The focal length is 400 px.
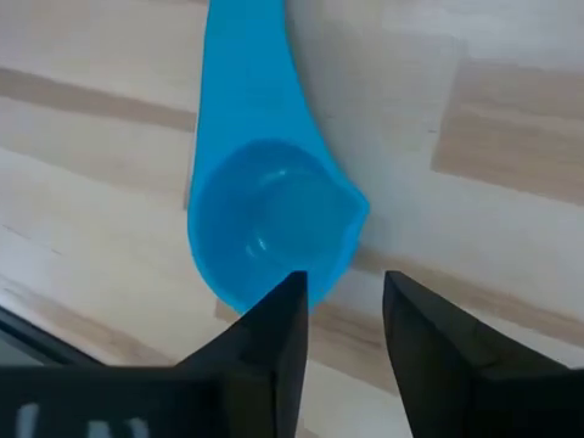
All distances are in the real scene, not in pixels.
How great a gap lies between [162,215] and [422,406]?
0.464 ft

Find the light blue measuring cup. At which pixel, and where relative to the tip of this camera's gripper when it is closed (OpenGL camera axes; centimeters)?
(262, 219), offset (-2.7, 1.9, -4.4)

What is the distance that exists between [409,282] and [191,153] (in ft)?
0.367

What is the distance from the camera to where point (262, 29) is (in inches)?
5.16

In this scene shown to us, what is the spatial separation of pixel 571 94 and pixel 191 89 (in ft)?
0.446

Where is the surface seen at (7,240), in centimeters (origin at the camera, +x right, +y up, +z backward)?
(-16.4, -1.2, -23.3)

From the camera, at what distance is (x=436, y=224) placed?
0.132m

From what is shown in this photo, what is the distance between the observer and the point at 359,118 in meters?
0.138

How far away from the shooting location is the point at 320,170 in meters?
0.136

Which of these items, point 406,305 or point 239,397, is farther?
point 406,305

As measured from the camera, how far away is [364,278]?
0.146 metres

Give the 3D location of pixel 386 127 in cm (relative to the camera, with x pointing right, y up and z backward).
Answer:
(3.3, 3.2, -13.4)

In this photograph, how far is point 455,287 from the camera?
0.434 ft

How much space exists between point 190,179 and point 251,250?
0.148 feet

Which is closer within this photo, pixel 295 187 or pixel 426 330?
pixel 426 330

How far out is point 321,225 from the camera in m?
0.145

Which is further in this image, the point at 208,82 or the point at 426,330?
the point at 208,82

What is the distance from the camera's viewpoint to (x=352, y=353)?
6.00 inches
